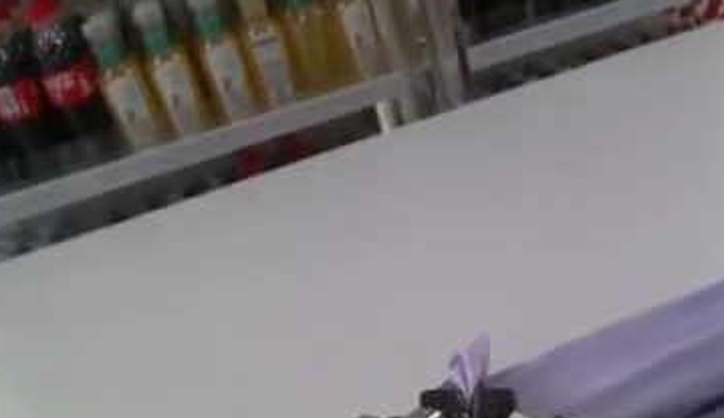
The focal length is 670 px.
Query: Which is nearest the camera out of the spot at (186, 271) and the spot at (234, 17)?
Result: spot at (186, 271)
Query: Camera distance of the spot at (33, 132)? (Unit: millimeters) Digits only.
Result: 996
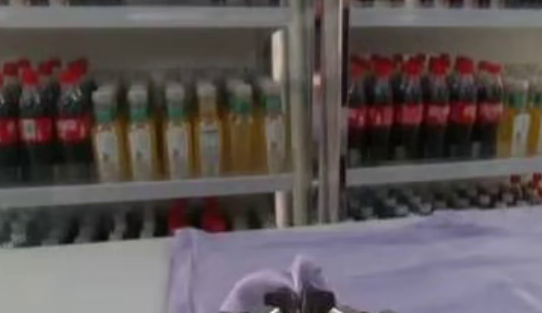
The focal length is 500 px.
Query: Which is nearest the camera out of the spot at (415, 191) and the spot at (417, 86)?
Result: spot at (417, 86)
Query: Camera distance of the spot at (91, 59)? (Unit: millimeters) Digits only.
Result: 1330
